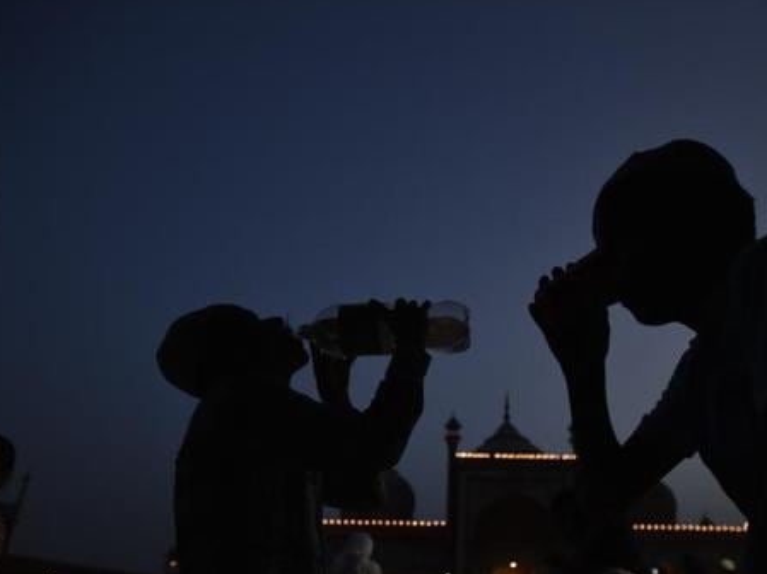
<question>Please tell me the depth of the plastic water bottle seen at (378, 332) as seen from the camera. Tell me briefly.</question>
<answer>In camera coordinates, the plastic water bottle seen at (378, 332) has a depth of 1.52 m.</answer>
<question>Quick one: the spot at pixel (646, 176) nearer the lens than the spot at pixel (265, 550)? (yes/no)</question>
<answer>yes</answer>
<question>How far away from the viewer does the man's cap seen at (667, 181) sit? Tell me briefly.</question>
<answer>The camera is separated from the man's cap seen at (667, 181) by 0.90 m.</answer>
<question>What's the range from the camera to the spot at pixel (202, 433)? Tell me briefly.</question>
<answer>Relative to the camera, the spot at pixel (202, 433) sits at a depth of 1.18 m.</answer>
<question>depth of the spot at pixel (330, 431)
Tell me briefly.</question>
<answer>Seen from the camera, the spot at pixel (330, 431) lies at a depth of 1.17 m.</answer>
